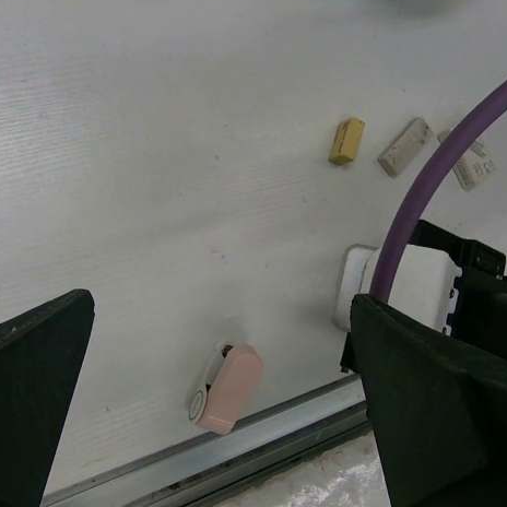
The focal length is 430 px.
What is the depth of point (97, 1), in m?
0.289
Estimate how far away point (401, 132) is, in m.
0.365
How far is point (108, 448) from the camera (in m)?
0.289
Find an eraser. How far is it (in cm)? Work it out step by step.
Position in the image: (226, 389)
Opposite edges: (205, 428), (247, 344)
Span in the image = √((247 − 205)² + (428 − 344)²) = 94 px
Real span ≈ 6.2 cm
Distance = focal length × real span / span in the image = 430 × 6.2 / 94 = 28.4 cm
